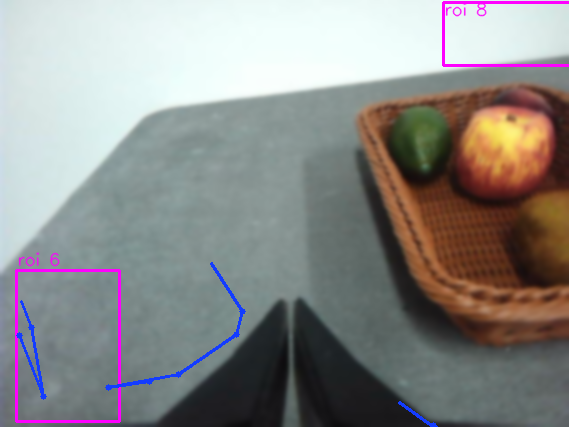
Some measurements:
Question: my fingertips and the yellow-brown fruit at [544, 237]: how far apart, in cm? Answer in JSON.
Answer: {"value_cm": 18.6}

